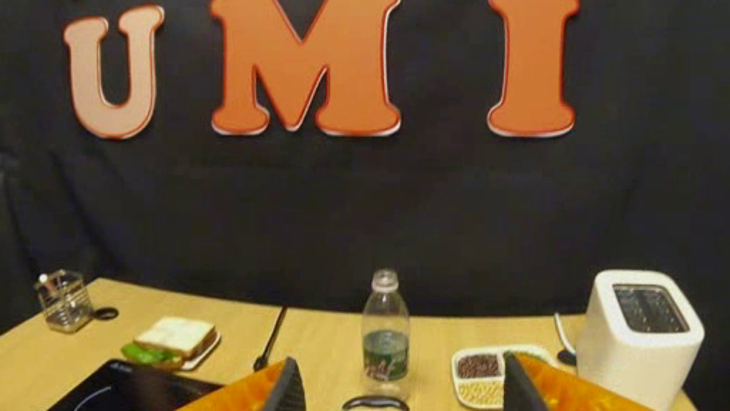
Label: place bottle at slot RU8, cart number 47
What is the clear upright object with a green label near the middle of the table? It is a clear bottle with a green label.
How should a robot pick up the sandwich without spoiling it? Gently, supporting it from underneath.
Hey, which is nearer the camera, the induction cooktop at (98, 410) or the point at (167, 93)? induction cooktop at (98, 410)
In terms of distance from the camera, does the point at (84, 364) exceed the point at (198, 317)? no
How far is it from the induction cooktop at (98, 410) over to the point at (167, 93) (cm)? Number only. 64.3
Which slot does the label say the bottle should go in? Slot RU8
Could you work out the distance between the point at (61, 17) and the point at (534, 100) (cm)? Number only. 102.0
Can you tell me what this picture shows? A wooden table in front of a black cloth backdrop with big orange letters holds a sandwich, a bottle, a divided dish of small grains or beans, a white appliance, a glass container and part of a black cooktop, with orange gripper fingers in the foreground.
